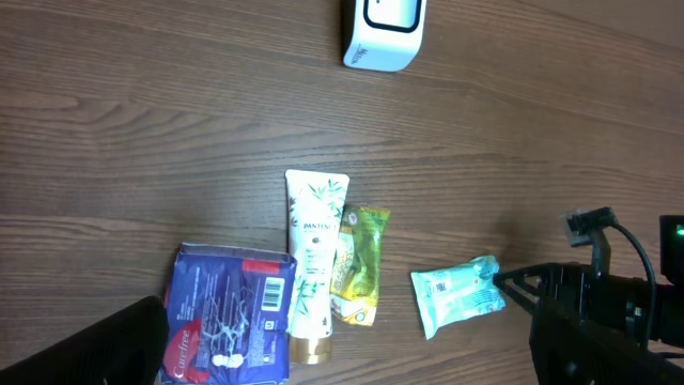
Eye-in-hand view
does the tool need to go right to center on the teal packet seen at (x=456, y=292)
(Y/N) Y
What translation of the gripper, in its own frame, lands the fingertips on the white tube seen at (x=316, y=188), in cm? left 3 centimeters, down 10 centimeters and forward 30 centimeters
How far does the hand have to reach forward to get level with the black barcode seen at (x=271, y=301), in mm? 195 millimeters
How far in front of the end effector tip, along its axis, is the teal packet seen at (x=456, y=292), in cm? 29 centimeters
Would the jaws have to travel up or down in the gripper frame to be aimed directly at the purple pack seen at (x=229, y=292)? down
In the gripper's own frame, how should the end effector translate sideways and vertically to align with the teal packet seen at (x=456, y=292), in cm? right 15 centimeters and down 25 centimeters
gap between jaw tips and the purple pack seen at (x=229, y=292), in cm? 27 centimeters
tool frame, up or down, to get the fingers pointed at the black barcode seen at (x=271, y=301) down
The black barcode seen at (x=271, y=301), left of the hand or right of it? left
